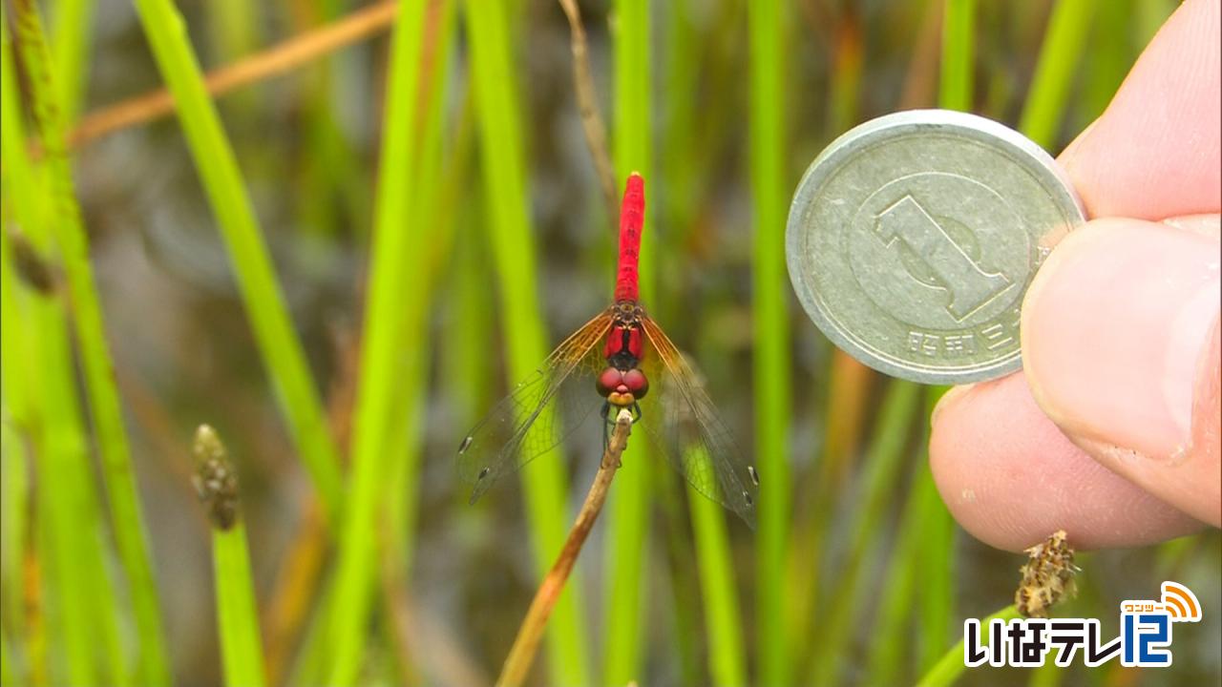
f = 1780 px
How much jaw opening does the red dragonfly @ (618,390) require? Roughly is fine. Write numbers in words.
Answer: two centimetres
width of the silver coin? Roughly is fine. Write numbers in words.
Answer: two centimetres
